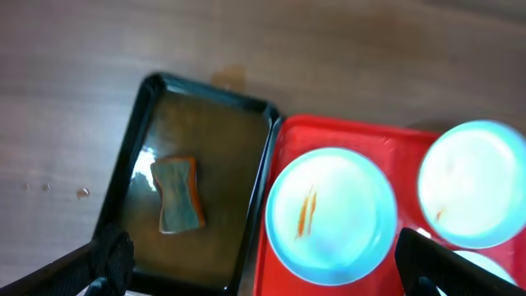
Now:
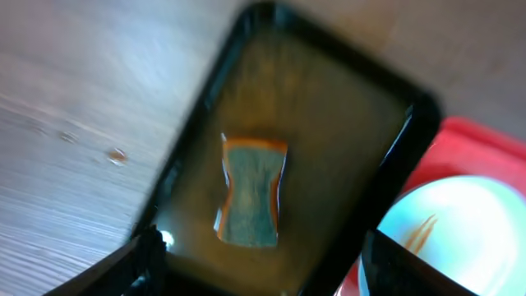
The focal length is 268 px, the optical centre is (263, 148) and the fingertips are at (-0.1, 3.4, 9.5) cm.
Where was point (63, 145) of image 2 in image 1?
[44, 194]
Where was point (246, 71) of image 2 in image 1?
[159, 118]
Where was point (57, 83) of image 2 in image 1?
[39, 153]
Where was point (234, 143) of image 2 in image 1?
[156, 162]
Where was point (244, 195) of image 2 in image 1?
[168, 193]
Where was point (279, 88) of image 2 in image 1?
[184, 124]
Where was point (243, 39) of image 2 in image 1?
[152, 100]
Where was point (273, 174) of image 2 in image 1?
[185, 174]
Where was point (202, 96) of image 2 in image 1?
[128, 138]
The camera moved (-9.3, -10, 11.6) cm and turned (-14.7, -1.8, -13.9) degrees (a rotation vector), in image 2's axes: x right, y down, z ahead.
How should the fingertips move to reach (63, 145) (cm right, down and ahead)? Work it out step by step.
In image 1: (44, 194)
Lens distortion: small
With the camera's turn undone = (44, 194) rotated by (14.7, 1.8, 13.9) degrees = (58, 73)
Parallax in y = 73 - 145 = -72 px
Pixels from centre = 73 - 148 = -75 px
Depth = (focal length · move down - pixels from centre · move ahead) / parallax = (268 · (-10) - (-75) · 11.6) / (-72) = (-2680 - (-870)) / (-72) = -1810 / (-72) = 25.1 cm
Right of the camera ≈ -19.0 cm
Down from the camera ≈ -0.3 cm
From the fingertips = (right, down, depth) - fingertips = (-19.0, -0.3, 25.1) - (-0.1, 3.4, 9.5) = (-18.9, -3.7, 15.6) cm
Would the fingertips close on that exact spot? no
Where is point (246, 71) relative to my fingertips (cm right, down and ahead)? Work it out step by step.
In image 1: (159, 118)
Lens distortion: small
With the camera's turn undone = (159, 118) rotated by (14.7, 1.8, 13.9) degrees = (181, 21)
Parallax in x = 181 - 246 = -65 px
Pixels from centre = 181 - 263 = -82 px
Depth = (focal length · move right - pixels from centre · move ahead) / parallax = (268 · (-9.3) - (-82) · 11.6) / (-65) = (-2492.4 - (-951.2)) / (-65) = -1541.2 / (-65) = 23.7 cm
Right of the camera = (x - centre x) · depth / focal length = (246 - 263) · 23.7 / 268 = -1.5 cm
Down from the camera = (y - centre y) · depth / focal length = (71 - 148) · 23.7 / 268 = -6.8 cm
From the fingertips = (right, down, depth) - fingertips = (-1.5, -6.8, 23.7) - (-0.1, 3.4, 9.5) = (-1.4, -10.2, 14.2) cm
Would the fingertips close on that exact spot? no
